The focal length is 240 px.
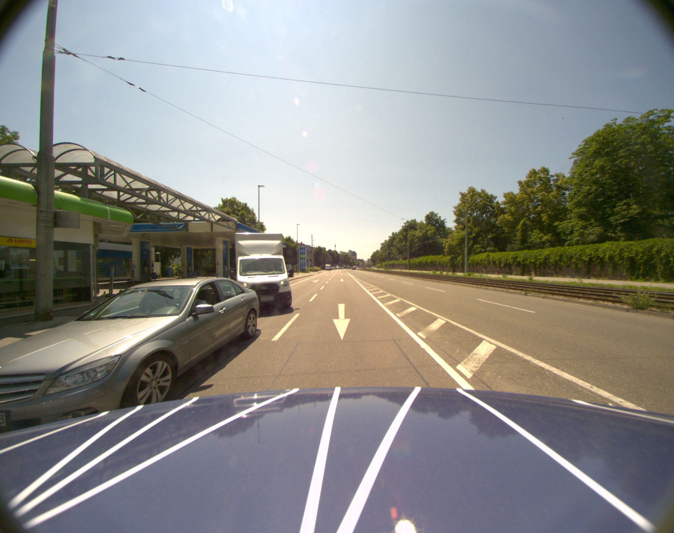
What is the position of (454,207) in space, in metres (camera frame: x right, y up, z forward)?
(22.15, 11.65, 44.94)

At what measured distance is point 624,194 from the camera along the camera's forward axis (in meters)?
21.4

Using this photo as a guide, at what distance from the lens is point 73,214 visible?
25.2 feet

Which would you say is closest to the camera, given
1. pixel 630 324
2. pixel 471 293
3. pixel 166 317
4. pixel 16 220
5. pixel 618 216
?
pixel 166 317

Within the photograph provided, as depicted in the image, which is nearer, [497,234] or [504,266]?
[504,266]

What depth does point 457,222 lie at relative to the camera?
146 feet

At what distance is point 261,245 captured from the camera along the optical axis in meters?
10.7

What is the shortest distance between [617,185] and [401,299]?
25.6 m

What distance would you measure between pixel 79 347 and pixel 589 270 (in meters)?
30.2

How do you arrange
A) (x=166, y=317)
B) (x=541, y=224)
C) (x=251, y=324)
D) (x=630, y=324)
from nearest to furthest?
1. (x=166, y=317)
2. (x=251, y=324)
3. (x=630, y=324)
4. (x=541, y=224)

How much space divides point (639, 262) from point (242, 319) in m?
26.1

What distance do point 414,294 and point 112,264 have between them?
34.4 m

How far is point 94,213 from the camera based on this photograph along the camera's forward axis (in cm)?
836

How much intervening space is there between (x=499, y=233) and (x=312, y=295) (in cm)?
3654

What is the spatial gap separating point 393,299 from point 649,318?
778 centimetres

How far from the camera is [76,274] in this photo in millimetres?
12650

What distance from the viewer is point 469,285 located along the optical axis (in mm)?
19048

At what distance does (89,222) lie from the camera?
9.07 meters

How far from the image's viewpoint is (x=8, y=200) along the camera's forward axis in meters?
6.17

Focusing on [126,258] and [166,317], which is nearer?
[166,317]

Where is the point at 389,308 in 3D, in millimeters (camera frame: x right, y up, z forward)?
(1971, -1527, 9160)

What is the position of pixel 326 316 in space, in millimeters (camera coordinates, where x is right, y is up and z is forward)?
(-416, -1609, 8050)

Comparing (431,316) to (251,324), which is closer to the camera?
(251,324)
